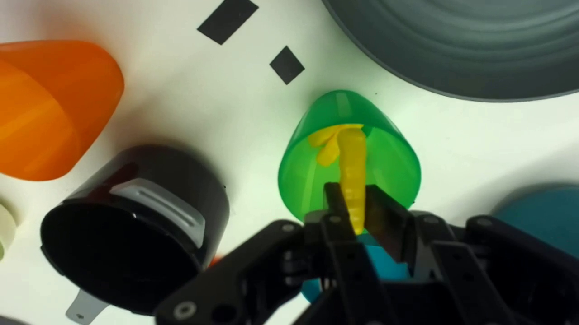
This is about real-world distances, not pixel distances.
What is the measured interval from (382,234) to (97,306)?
26.7 cm

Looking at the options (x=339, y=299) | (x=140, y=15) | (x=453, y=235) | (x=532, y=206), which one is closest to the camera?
(x=339, y=299)

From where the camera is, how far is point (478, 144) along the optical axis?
25.2 cm

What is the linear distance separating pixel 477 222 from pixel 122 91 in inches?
9.51

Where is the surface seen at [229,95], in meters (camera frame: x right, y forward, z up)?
(-0.046, 0.246, 0.051)

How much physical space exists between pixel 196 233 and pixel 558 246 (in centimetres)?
24.3

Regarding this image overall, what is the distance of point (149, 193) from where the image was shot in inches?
7.74

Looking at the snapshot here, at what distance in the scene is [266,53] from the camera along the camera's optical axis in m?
0.227

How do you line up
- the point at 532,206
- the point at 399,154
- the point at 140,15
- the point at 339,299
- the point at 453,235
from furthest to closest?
the point at 532,206 → the point at 140,15 → the point at 399,154 → the point at 453,235 → the point at 339,299

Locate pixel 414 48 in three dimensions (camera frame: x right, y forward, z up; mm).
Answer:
(77, 208, 72)

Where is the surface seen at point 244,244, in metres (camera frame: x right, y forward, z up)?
(-0.016, 0.112, -0.027)

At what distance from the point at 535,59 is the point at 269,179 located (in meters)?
0.202

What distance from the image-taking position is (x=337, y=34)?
8.55 inches

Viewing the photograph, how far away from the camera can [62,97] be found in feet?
0.572

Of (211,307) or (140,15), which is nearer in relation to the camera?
(211,307)

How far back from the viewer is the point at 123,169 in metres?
0.231

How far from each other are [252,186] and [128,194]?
0.111m

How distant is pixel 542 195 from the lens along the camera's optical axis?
10.29 inches

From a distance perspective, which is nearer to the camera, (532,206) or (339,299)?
(339,299)

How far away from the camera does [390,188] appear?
207mm

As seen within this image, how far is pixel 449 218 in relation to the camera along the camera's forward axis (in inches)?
11.54

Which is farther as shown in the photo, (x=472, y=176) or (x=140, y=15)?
(x=472, y=176)

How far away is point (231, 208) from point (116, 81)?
5.57 inches
